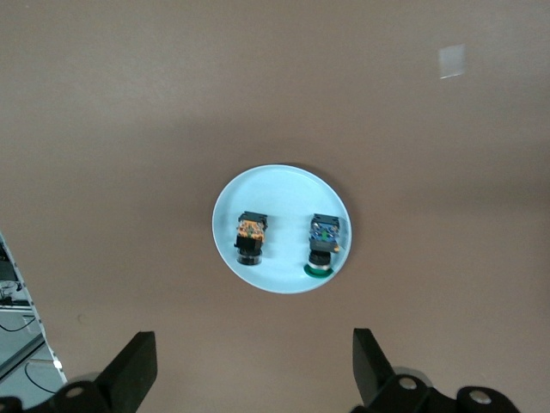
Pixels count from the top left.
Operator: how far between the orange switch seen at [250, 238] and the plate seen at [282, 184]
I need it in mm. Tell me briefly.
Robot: Around 82 millimeters, point to point.
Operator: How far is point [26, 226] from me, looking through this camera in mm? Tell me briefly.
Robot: Estimated at 540 millimeters.
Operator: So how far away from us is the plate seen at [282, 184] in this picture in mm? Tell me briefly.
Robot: Roughly 430 millimeters.
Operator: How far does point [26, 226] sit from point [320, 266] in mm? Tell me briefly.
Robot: Approximately 482 millimeters.
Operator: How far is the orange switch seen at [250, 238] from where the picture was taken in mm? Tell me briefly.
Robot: It's about 435 millimeters away.
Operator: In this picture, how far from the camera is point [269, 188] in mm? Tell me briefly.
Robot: It's about 435 millimeters away.
